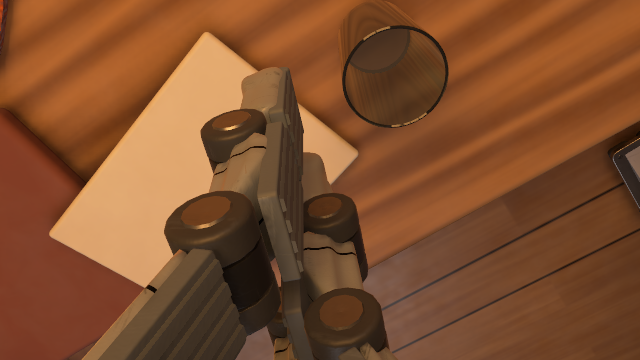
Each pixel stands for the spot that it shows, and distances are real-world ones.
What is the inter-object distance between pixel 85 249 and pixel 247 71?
0.21 metres

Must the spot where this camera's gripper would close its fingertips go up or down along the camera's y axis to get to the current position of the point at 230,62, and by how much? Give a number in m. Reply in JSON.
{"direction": "up", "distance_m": 0.097}

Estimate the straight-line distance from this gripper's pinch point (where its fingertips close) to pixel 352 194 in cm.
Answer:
33.6

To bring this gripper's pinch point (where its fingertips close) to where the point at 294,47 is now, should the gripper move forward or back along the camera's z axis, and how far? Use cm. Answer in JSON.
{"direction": "forward", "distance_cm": 26.4}

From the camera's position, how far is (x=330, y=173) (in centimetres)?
46.3

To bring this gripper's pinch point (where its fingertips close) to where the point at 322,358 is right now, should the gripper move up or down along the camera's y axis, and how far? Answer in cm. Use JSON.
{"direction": "down", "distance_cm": 2.4}

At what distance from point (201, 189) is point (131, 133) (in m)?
0.07

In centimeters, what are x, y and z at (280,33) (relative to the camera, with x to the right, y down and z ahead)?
(-3.0, -11.1, 41.2)

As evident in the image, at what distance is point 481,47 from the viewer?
426mm

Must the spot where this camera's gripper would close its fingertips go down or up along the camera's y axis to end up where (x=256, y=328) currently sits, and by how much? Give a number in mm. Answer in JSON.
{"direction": "down", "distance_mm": 17}

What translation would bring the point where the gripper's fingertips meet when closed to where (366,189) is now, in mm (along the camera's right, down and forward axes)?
(47, 0, 332)

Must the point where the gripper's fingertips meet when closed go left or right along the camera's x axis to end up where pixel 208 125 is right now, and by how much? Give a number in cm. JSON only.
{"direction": "left", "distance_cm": 1.9}

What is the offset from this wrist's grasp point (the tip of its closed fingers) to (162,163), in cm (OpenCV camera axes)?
(-12.2, -2.2, 28.3)

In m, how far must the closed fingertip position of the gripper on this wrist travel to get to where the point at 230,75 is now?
0.28

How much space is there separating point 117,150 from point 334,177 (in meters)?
0.18

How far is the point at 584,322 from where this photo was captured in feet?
4.05

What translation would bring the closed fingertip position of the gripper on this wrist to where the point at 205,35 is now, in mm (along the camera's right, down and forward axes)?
(-79, -114, 245)

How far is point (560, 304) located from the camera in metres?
1.20

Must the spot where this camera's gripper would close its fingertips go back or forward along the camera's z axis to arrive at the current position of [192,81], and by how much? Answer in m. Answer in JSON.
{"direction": "forward", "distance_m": 0.257}

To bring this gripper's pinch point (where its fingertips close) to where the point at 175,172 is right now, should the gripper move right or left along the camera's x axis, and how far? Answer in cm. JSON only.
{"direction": "left", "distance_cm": 11.2}
